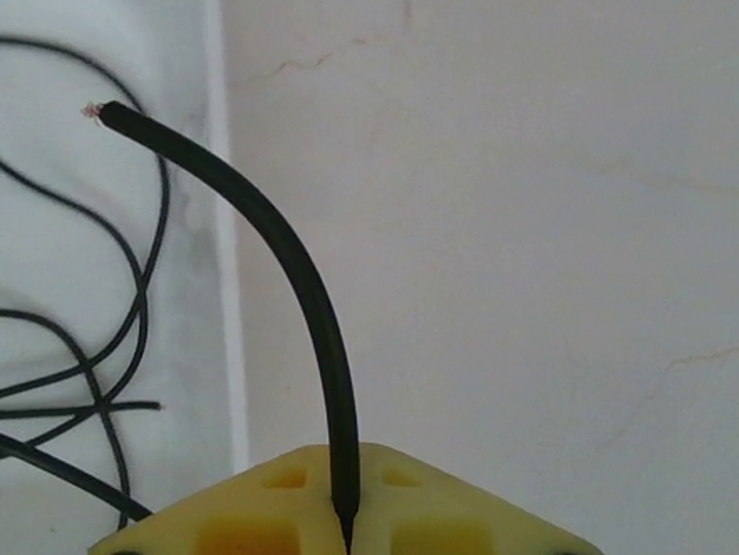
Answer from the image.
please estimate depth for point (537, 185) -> 32.1 cm, roughly.
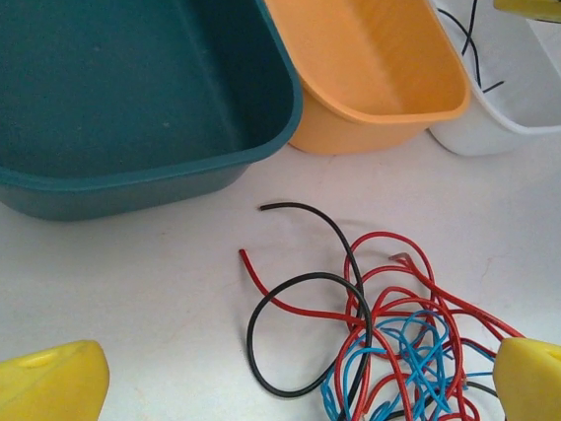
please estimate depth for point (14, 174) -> 13.7 cm, roughly.
